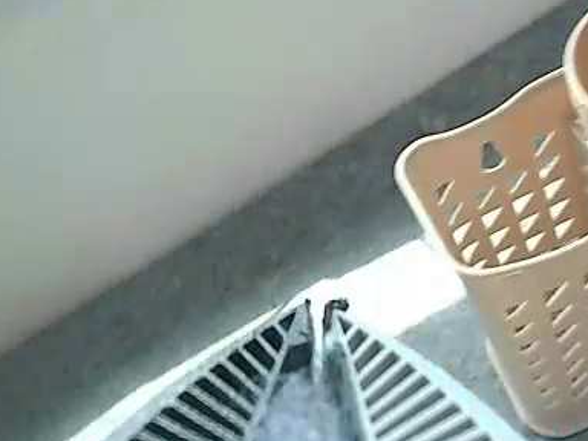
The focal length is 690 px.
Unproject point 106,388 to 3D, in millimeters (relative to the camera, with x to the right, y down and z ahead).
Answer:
(-128, 114, 482)

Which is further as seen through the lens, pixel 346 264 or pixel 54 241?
pixel 54 241

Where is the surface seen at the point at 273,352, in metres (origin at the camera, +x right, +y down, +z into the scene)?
(-0.003, 0.022, 0.118)

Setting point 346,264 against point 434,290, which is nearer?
point 434,290

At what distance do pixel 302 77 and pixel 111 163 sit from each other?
0.478 feet

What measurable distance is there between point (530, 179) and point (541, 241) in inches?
1.72

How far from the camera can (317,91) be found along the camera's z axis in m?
0.504

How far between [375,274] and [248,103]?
152 millimetres

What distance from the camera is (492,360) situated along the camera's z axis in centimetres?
37.4

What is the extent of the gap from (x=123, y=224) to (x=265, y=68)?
157 mm

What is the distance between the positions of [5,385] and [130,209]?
161mm

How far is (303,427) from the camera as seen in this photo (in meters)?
0.106

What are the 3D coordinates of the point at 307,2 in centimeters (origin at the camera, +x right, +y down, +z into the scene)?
(0.9, -14.5, 45.8)

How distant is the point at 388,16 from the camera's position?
0.486 metres

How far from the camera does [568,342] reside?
274mm

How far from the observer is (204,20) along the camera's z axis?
17.36 inches

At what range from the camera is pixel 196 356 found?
1.530ft

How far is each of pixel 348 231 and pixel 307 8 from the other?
0.153 meters

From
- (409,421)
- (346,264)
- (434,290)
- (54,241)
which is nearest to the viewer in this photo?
(409,421)

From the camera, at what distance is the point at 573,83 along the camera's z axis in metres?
0.238

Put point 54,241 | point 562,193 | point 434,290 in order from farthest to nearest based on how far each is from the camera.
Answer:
point 54,241 > point 434,290 > point 562,193

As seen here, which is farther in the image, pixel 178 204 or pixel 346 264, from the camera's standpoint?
pixel 178 204

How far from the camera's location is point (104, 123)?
461mm
